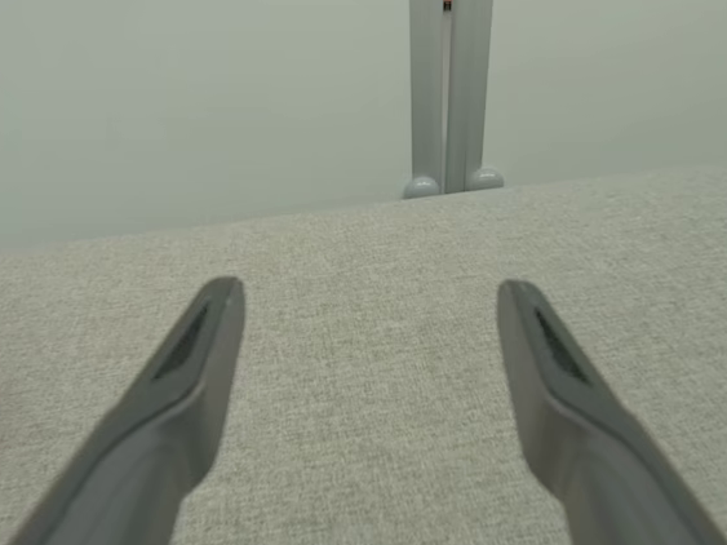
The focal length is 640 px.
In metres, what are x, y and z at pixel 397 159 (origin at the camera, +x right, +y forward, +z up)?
(0.035, 0.642, 0.116)

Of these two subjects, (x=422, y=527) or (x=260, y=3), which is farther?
(x=260, y=3)

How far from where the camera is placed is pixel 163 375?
0.084 metres

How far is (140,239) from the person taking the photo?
31.8cm

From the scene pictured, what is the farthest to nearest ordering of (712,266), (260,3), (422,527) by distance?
(260,3)
(712,266)
(422,527)

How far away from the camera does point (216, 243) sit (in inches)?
12.17

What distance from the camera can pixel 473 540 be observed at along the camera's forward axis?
0.162 m

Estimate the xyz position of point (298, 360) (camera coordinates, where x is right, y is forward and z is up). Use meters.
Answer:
(-0.023, 0.224, -0.031)

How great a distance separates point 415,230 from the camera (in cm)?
31.1

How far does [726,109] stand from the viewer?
2.208ft

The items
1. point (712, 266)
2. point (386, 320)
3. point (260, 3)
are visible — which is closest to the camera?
point (386, 320)

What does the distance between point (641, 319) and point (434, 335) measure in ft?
0.250

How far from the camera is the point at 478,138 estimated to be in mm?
648

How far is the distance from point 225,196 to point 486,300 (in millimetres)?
433

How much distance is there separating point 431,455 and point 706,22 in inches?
24.25

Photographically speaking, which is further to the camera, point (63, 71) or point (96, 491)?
point (63, 71)

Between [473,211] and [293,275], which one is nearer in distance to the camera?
[293,275]

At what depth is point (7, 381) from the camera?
0.225 metres

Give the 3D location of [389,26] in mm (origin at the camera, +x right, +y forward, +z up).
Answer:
(24, 570, 225)

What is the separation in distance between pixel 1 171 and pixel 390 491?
0.553m

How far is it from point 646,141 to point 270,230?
0.519m

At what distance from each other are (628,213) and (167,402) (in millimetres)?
285

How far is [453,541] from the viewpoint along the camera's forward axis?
162mm
